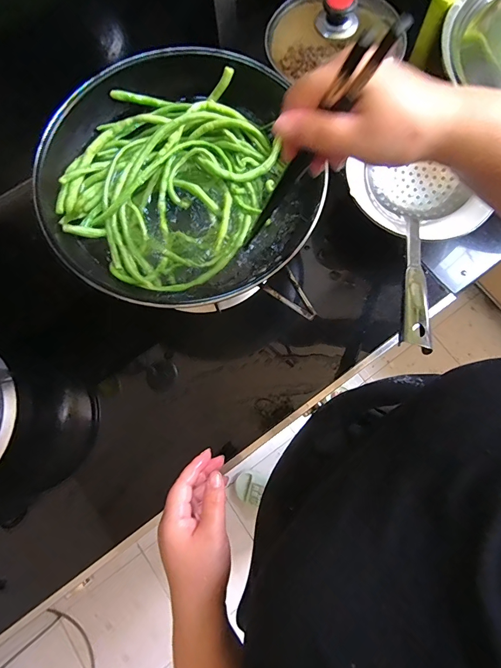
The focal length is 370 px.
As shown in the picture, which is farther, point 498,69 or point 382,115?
point 498,69

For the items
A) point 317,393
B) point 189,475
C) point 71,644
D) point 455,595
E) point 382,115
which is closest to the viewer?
point 455,595

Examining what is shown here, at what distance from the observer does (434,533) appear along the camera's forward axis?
0.19m

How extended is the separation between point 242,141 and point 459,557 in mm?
457

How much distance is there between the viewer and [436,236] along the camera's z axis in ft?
1.69

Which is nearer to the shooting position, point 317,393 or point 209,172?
point 209,172

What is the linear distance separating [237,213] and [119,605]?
129.4cm

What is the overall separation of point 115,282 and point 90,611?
4.043ft

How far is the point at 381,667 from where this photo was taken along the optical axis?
16.5 centimetres

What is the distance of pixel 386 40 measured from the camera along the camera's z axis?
0.18 metres

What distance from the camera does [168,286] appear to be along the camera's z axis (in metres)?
0.42

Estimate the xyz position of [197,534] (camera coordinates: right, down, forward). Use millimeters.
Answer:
(-45, 170, 318)

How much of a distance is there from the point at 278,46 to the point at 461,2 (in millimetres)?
258

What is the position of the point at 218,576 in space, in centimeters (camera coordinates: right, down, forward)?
(-2.6, 19.6, 30.3)

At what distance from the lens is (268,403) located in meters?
0.49

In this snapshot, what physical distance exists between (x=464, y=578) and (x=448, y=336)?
52.46 inches

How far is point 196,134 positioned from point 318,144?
0.894ft

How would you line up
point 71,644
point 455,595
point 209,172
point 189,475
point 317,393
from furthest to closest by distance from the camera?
point 71,644
point 317,393
point 209,172
point 189,475
point 455,595

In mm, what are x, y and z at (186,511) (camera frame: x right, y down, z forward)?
(-56, 158, 334)

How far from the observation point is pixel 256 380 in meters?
0.49

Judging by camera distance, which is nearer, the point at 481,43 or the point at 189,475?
the point at 189,475

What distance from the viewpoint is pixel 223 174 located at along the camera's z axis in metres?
0.44

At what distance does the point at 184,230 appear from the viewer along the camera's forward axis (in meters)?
0.45
